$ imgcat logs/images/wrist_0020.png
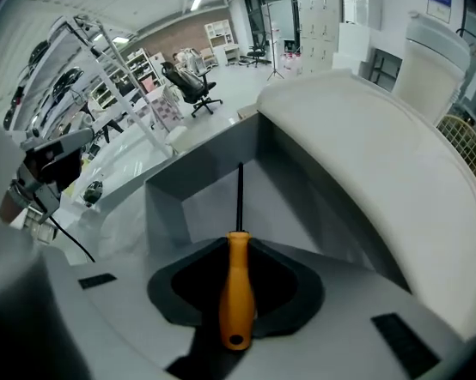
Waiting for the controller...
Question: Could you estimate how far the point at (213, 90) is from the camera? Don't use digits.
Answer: two hundred seventy centimetres

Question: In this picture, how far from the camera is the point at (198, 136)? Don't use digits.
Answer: one hundred eighty-seven centimetres

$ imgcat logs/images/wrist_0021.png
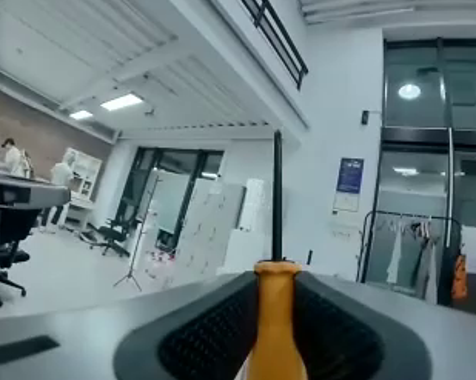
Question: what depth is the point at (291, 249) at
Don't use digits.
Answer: two hundred eighty-four centimetres

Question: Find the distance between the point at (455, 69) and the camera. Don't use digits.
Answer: two hundred twenty-four centimetres

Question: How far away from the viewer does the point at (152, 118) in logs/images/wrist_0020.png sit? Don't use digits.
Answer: one hundred twenty-eight centimetres

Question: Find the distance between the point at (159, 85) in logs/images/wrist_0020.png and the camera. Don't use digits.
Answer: three hundred eighty-two centimetres

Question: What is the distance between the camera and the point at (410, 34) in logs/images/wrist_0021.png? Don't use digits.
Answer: two hundred sixty centimetres

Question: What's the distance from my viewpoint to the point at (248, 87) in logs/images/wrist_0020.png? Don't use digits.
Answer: two hundred thirty-six centimetres

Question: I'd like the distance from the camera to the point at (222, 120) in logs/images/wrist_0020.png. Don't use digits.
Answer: one hundred ninety-four centimetres

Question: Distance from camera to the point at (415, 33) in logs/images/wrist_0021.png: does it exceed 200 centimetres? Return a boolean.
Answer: true

